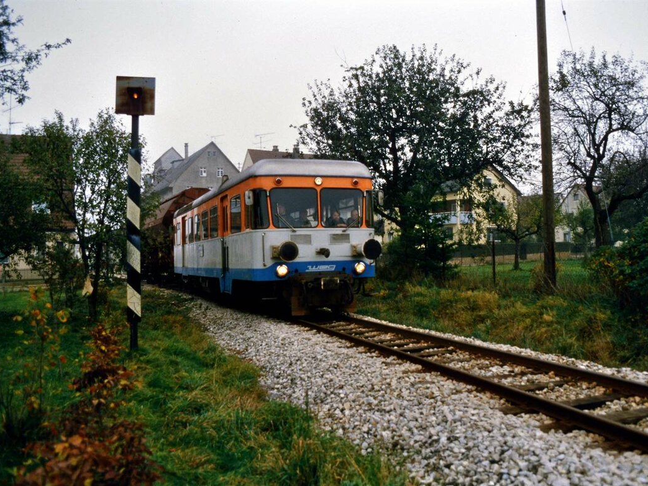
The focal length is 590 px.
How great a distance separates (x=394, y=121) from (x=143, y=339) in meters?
12.1

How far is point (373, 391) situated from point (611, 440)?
2384 mm

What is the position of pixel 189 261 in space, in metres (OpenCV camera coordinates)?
(-4.19, 0.59, 18.71)

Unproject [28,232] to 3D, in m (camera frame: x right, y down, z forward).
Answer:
(-5.65, -0.20, 11.52)

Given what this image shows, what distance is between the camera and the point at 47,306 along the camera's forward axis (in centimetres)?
435

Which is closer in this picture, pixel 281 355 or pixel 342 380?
pixel 342 380

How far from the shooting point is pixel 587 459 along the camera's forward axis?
12.6ft

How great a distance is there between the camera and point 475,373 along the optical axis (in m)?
6.62

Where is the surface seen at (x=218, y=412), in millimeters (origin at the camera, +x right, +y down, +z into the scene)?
(-933, 1504, 5285)

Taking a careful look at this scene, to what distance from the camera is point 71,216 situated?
11.3 metres

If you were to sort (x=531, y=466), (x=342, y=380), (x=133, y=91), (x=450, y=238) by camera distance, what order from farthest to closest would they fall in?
(x=450, y=238) → (x=133, y=91) → (x=342, y=380) → (x=531, y=466)

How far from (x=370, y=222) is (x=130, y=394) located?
7.52 m

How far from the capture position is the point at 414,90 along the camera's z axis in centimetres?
1852

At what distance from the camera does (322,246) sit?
38.8ft

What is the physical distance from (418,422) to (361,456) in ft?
2.59

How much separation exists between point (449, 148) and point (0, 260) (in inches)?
511

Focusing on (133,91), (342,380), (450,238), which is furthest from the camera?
(450,238)

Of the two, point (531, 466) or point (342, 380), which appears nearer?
point (531, 466)

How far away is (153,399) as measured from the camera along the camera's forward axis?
580 cm

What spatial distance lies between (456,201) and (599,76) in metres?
7.08

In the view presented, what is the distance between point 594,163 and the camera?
22016 mm

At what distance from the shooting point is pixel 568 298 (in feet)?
34.6

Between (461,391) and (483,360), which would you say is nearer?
(461,391)
